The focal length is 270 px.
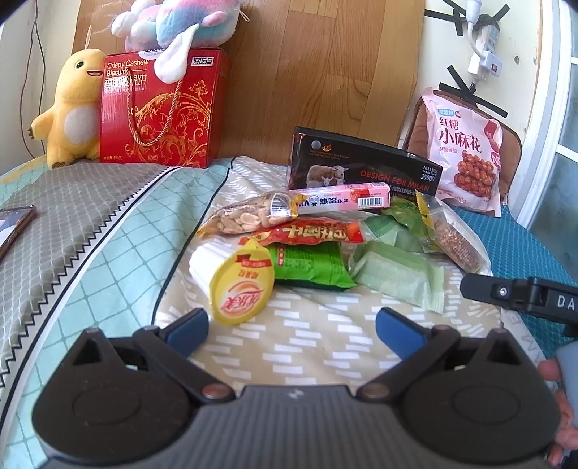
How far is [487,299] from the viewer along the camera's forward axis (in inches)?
5.04

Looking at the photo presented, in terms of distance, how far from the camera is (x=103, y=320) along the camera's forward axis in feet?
0.42

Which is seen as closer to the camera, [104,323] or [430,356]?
[430,356]

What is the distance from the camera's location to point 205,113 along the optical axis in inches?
13.97

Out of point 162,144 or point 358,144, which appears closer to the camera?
point 358,144

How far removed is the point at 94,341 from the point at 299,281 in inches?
5.36

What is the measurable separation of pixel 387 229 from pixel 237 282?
0.18 meters

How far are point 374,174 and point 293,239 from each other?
0.18m

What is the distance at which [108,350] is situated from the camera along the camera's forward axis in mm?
67

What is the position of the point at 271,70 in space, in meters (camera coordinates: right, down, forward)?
(-0.045, -0.323, 0.410)

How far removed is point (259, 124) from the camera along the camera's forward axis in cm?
46.8

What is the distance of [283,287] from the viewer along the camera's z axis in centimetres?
18.1

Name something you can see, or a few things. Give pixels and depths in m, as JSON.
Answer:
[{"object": "yellow-lidded cup", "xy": [241, 287], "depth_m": 0.148}]

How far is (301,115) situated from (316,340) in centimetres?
43.9

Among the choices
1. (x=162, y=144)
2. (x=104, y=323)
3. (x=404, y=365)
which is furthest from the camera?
(x=162, y=144)

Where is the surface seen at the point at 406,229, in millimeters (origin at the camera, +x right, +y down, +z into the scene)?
(109, -18, 251)

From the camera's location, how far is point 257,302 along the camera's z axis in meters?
0.16

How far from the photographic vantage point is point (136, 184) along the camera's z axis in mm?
283
